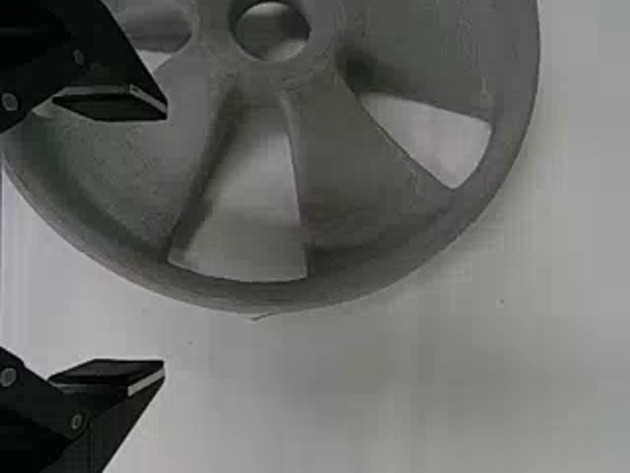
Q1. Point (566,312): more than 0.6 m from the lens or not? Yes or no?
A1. No

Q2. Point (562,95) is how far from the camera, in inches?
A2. The camera is 10.8 in from point (562,95).

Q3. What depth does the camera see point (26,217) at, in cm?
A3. Point (26,217) sits about 25.6 cm away.

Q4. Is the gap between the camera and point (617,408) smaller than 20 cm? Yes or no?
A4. No

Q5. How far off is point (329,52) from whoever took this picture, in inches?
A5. Point (329,52) sits about 9.3 in away.

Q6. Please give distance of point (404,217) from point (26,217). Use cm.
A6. Straight line: 21.5 cm.

